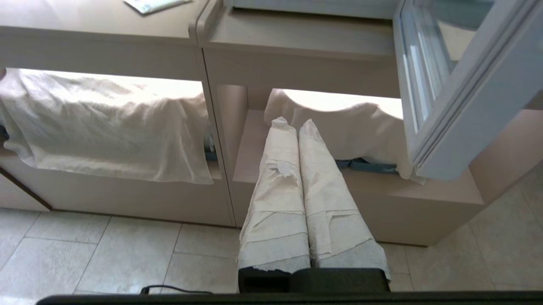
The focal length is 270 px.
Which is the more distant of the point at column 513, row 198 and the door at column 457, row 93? point at column 513, row 198
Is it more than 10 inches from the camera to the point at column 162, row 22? yes
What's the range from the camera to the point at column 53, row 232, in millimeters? 1187
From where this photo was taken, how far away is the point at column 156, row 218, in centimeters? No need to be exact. 120
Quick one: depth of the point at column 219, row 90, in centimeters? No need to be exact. 64
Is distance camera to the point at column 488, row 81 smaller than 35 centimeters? yes
